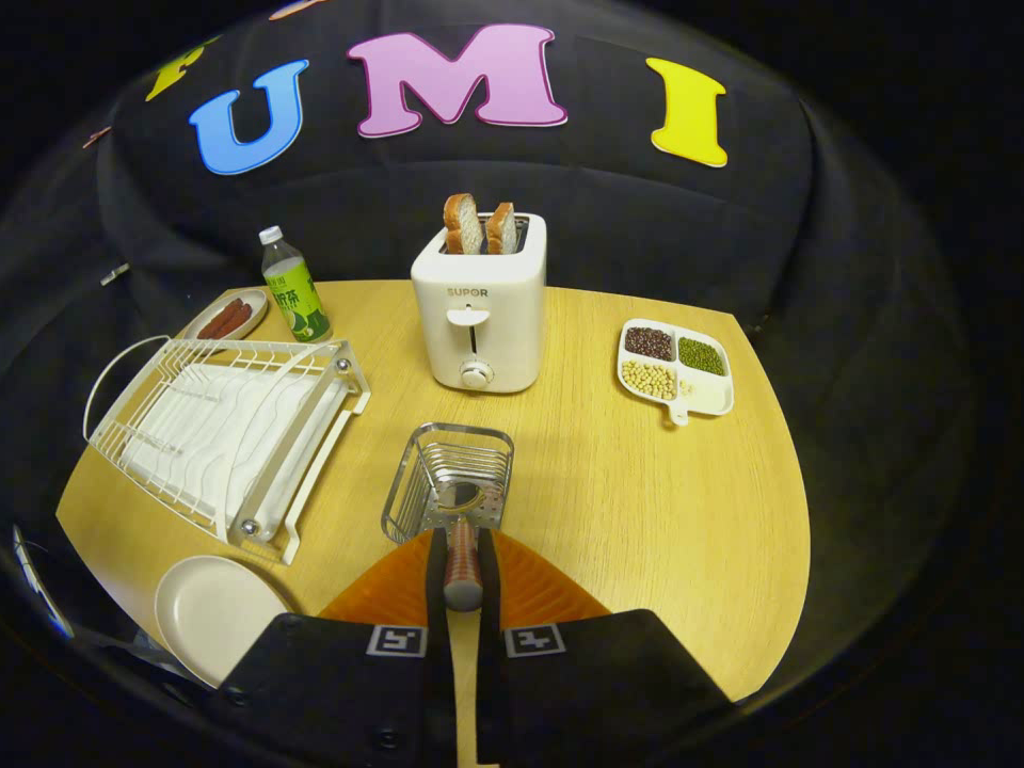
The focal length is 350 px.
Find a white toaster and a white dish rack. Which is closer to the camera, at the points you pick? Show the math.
White toaster: pixel (479, 289), depth ≈ 27.9 cm
White dish rack: pixel (218, 430), depth ≈ 36.6 cm
Comparison: 27.9 < 36.6
Closer: white toaster
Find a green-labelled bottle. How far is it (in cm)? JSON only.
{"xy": [289, 281], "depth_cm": 39.7}
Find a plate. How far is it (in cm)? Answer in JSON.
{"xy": [218, 604], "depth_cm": 21.4}
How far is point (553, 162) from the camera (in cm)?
42.5
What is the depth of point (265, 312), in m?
0.564
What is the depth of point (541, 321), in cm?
33.2
